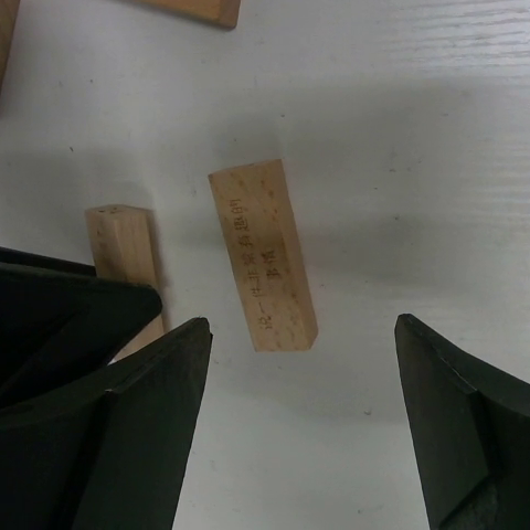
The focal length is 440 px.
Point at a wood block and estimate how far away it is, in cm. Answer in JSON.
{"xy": [251, 193], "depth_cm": 15.7}
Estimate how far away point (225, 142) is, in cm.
16.7
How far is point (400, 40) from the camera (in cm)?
13.9
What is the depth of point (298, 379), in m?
0.20
